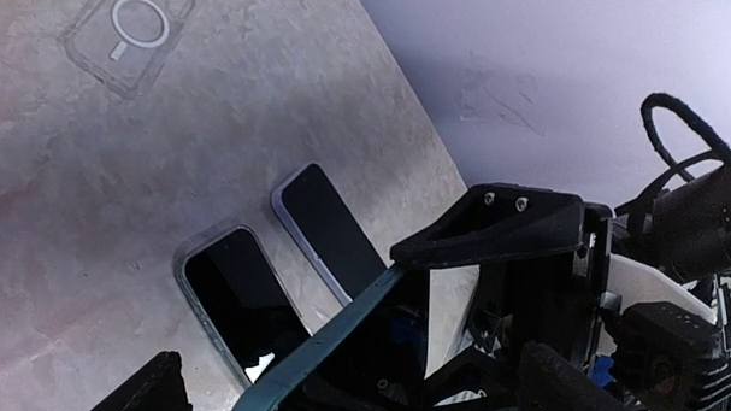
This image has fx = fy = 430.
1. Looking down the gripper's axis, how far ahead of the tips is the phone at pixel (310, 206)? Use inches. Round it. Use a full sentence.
In the gripper's forward direction, the gap from the tips to the phone at pixel (310, 206) measures 10 inches.
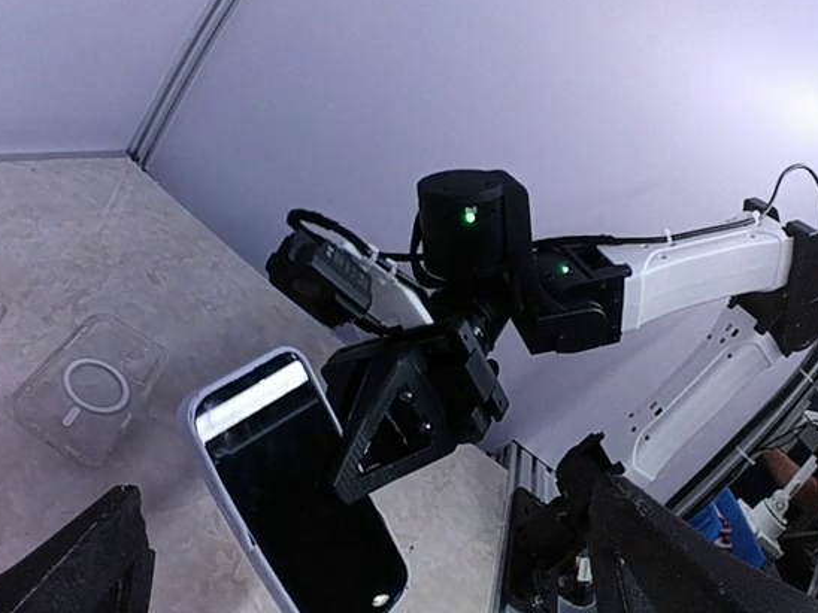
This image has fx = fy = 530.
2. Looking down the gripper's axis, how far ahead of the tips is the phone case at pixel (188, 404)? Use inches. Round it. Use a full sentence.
In the gripper's forward direction, the gap from the tips to the phone case at pixel (188, 404) measures 3 inches.
